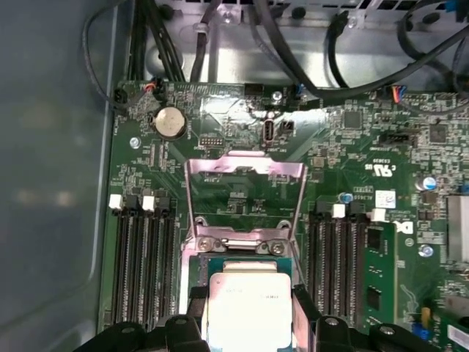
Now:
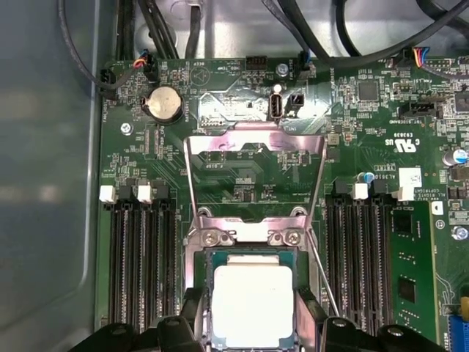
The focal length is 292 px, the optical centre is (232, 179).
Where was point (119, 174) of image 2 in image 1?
[126, 183]
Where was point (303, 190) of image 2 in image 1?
[289, 205]
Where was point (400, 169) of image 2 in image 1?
[377, 192]
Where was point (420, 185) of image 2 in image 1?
[394, 206]
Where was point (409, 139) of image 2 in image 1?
[386, 165]
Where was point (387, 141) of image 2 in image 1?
[366, 165]
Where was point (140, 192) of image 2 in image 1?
[145, 202]
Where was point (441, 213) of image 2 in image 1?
[411, 232]
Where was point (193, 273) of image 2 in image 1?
[188, 275]
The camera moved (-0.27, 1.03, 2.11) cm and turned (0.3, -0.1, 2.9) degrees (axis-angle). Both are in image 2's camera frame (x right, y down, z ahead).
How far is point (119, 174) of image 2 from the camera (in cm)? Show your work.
Match in image 1: (126, 183)
Lens distortion: small
Corrected for the turn = (126, 183) rotated by (-0.3, 0.1, -2.9) degrees = (127, 190)
Shift in y = 190 − 174 = 16 px
Pixels from centre = 190 − 179 = 11 px
Depth = (focal length × move down − pixels from centre × move ahead) / shift = (292 × 1.03 − 11 × 2.11) / 16 = (300.76 − 23.21) / 16 = 277.55 / 16 = 17.3 cm
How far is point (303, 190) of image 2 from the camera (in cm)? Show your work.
Match in image 1: (289, 205)
Lens distortion: small
Corrected for the turn = (289, 205) rotated by (-0.3, 0.1, -2.9) degrees = (291, 204)
Shift in y = 204 − 190 = 14 px
Pixels from centre = 204 − 179 = 25 px
Depth = (focal length × move down − pixels from centre × move ahead) / shift = (292 × 1.03 − 25 × 2.11) / 14 = (300.76 − 52.75) / 14 = 248.01 / 14 = 17.7 cm
